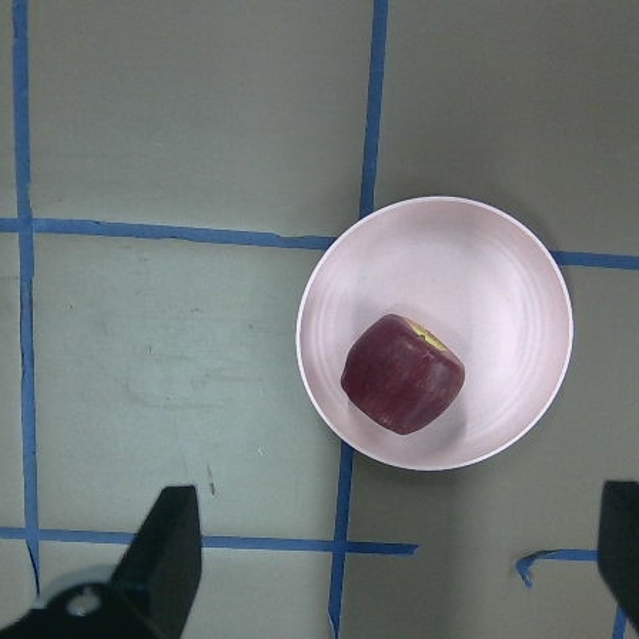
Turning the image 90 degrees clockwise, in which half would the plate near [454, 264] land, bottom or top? Bottom.
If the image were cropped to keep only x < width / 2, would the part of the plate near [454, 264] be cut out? Yes.
